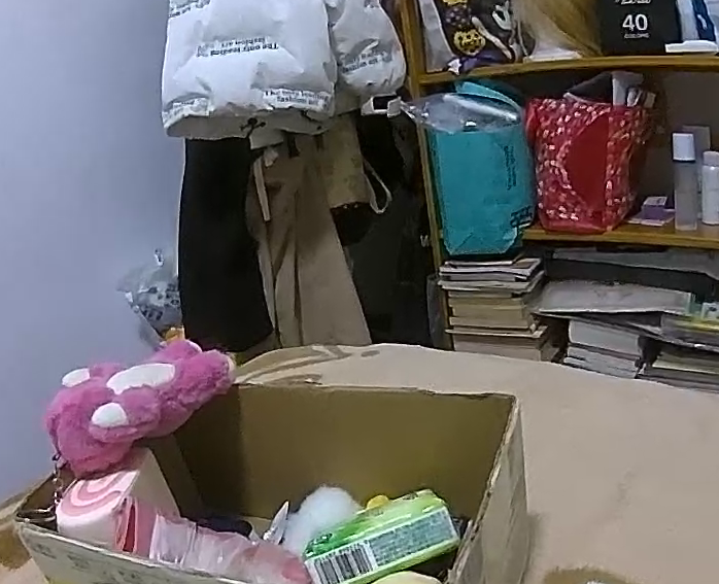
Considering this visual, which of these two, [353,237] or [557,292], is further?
[353,237]

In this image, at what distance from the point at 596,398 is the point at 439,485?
250 mm

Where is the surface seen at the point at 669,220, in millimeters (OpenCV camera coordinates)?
(581, -157, 1115)

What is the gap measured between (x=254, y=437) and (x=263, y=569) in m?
0.108

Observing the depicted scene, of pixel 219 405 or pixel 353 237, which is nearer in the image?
pixel 219 405

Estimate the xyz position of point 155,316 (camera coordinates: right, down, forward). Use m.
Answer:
(-0.438, 0.040, 1.320)

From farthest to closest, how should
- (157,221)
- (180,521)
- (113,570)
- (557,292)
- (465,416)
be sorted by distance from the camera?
(157,221) > (557,292) > (465,416) > (180,521) > (113,570)

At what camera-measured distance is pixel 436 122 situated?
1133mm

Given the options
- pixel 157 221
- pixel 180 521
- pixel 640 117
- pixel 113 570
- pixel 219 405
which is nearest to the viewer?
pixel 113 570

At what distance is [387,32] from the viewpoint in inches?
44.65

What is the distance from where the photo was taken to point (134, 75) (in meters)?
1.365

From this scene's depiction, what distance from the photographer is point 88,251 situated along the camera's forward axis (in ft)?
4.308

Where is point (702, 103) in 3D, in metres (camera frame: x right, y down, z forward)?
(0.665, -0.412, 1.114)

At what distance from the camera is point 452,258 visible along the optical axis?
1.272m

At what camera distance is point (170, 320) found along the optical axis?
133.7 cm

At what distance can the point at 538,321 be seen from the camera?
1.224m

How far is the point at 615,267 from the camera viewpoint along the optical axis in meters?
1.164

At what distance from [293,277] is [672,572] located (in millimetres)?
1098

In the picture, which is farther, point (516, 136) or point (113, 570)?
point (516, 136)

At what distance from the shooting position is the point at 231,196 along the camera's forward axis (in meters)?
1.244

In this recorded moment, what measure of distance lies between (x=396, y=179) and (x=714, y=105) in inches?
27.60

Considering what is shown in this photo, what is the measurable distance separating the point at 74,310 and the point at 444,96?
2.881 ft

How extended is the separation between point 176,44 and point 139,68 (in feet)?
1.380
